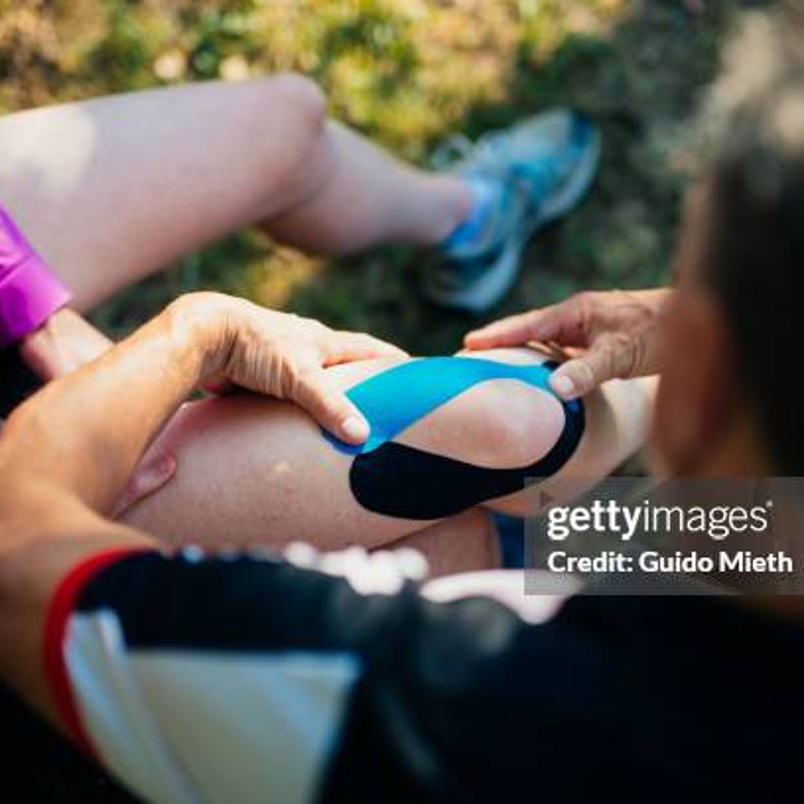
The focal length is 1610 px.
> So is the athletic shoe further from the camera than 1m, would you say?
Yes
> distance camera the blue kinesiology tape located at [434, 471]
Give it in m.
Approximately 1.100m
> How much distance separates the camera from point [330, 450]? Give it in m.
Approximately 1.085m
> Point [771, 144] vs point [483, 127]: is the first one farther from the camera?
No
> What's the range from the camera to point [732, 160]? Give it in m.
Approximately 0.749m
